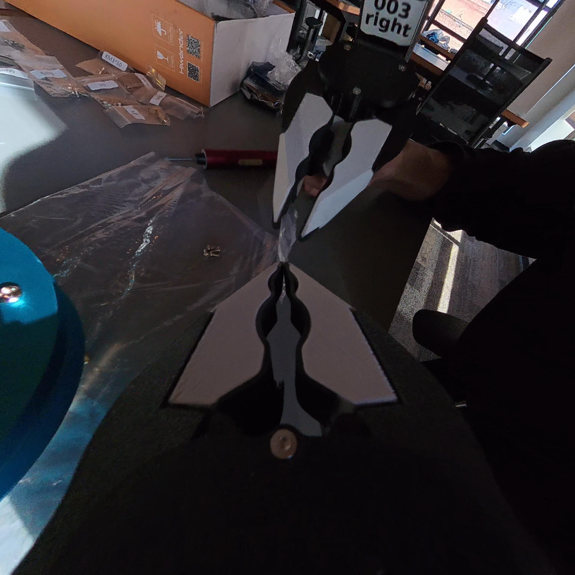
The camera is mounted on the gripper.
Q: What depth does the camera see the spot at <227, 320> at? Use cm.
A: 9.0 cm
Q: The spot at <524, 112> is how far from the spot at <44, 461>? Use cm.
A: 672.8 cm
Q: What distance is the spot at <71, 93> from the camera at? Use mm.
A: 254 mm
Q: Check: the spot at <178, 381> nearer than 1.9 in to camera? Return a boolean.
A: False
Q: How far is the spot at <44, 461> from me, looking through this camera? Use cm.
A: 11.4 cm
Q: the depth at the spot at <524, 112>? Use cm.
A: 423.7 cm
